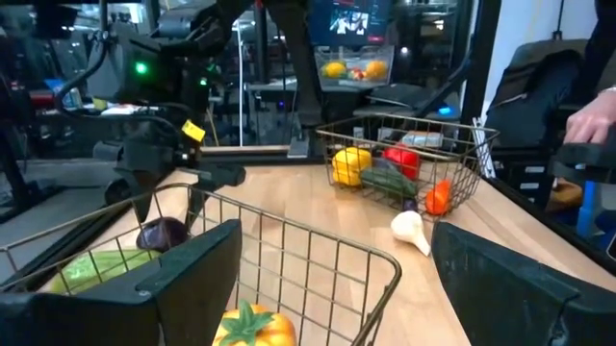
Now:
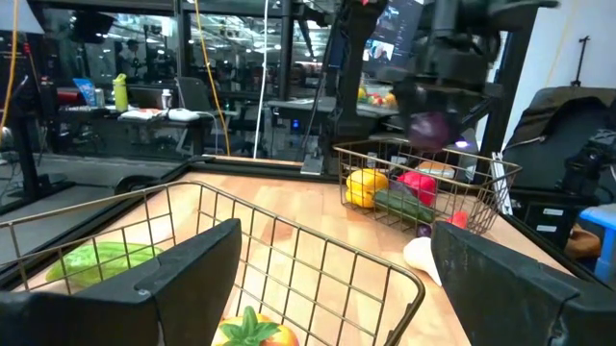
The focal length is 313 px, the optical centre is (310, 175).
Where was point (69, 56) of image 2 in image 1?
[37, 54]
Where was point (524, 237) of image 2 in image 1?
[508, 200]
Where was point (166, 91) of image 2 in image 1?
hidden
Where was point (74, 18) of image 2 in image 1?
[35, 13]
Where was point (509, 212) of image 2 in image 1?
[492, 175]
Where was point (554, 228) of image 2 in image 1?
[537, 184]
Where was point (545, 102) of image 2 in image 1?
[525, 59]
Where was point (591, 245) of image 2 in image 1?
[574, 195]
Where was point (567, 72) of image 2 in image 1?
[548, 23]
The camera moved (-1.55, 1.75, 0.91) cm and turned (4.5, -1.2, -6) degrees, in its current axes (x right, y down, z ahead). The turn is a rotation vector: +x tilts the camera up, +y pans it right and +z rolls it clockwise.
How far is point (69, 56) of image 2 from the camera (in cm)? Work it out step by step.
Same point in image 1: (37, 54)
Lens distortion: small
Without the rotation = (37, 54) rotated by (-4.5, 1.2, 6) degrees = (68, 57)
Parallax in x = 68 − 69 = -1 px, too small to triangulate
Depth ≈ 300.0 cm
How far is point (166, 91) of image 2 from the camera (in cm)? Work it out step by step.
Same point in image 1: hidden, so can't triangulate
Depth ≈ 204.4 cm
